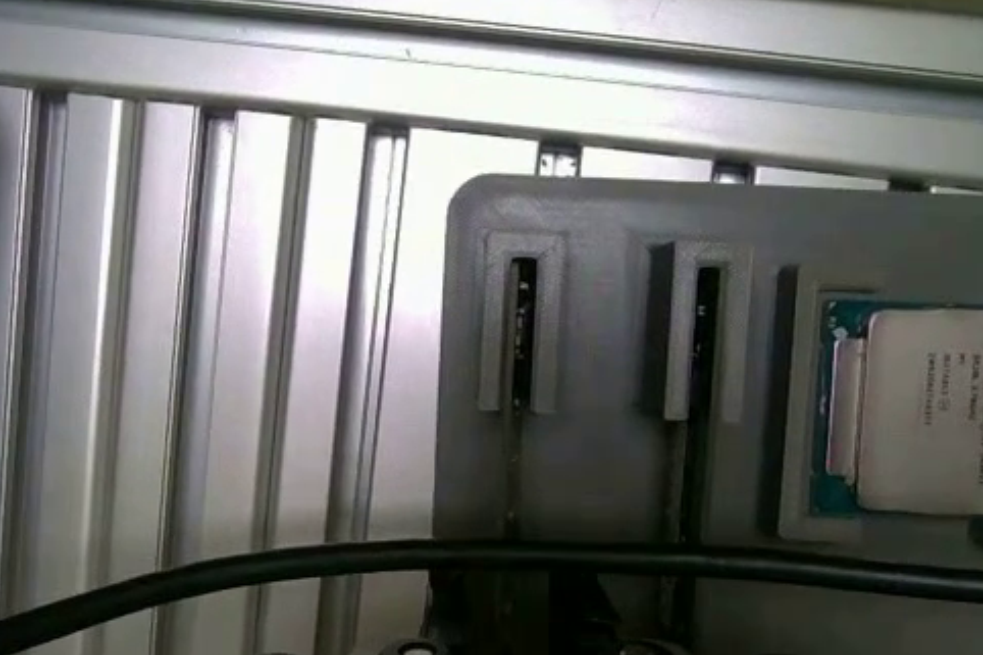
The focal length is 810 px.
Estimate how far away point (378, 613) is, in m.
0.19
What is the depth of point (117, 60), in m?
0.18
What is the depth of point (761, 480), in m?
0.18
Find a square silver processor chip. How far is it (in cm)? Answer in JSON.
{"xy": [955, 380], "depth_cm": 16.2}
